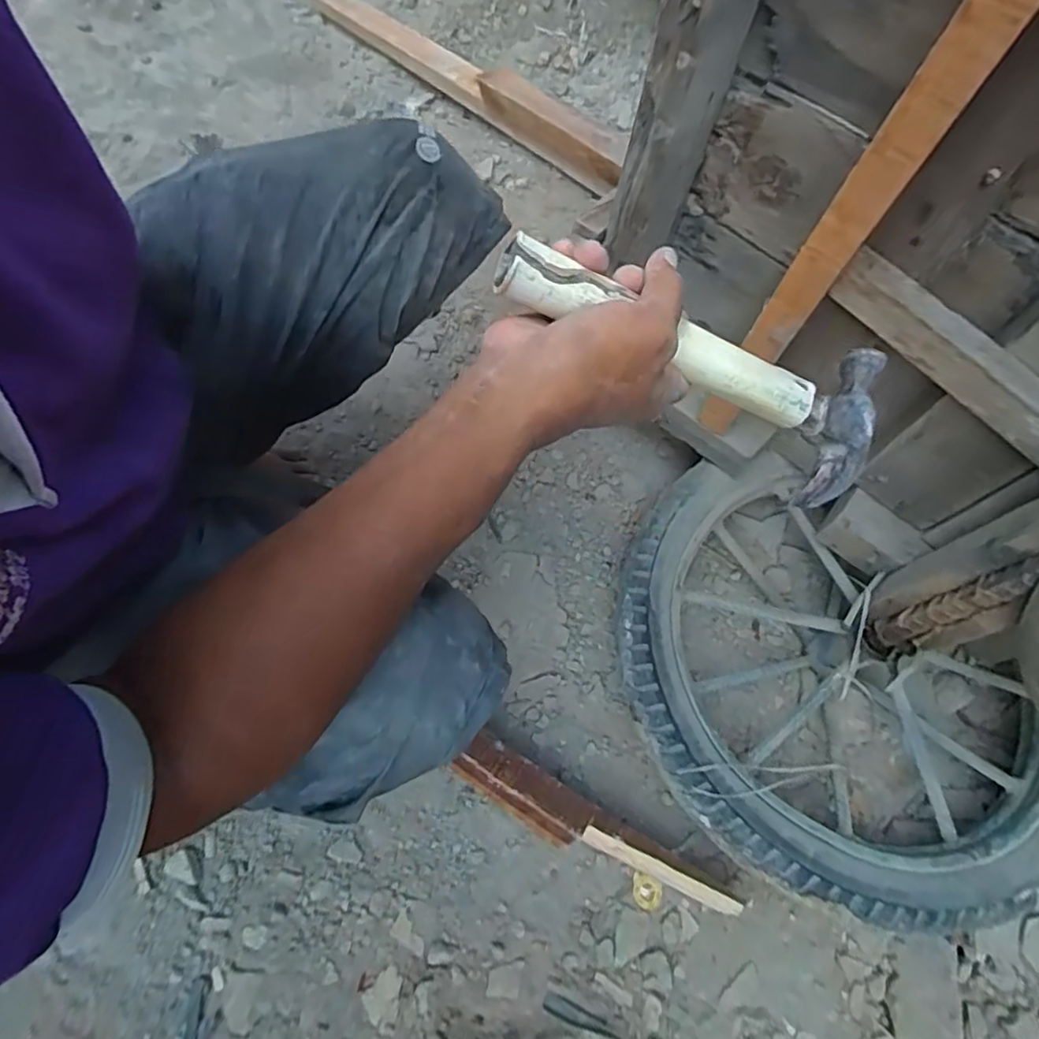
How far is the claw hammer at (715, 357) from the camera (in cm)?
33.2
